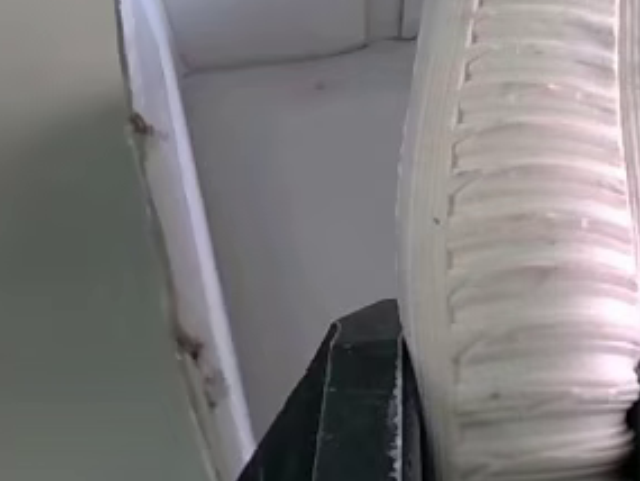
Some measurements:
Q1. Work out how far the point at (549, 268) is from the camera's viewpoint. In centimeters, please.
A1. ~7.1 cm

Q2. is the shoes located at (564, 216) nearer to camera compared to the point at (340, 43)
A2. yes

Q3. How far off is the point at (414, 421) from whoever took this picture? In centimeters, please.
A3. ~7.0 cm

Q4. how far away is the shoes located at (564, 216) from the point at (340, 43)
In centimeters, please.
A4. ~20.7 cm

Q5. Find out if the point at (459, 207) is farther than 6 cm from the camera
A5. yes

